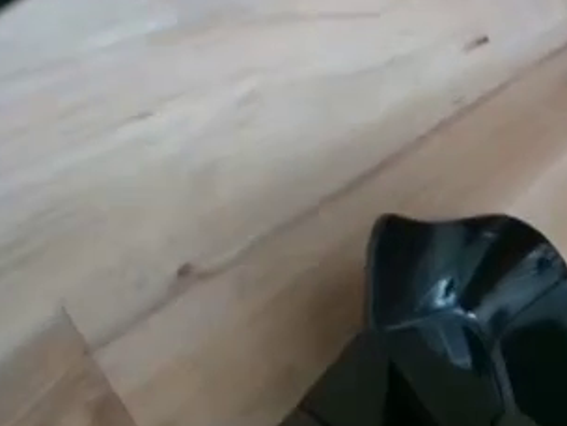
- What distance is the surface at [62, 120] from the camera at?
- Approximately 117 mm.
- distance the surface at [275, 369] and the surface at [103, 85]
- Approximately 68 mm.
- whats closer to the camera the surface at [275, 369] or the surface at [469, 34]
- The surface at [275, 369].
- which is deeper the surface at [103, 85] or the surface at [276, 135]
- The surface at [276, 135].
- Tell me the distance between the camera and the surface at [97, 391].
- Approximately 108 mm.
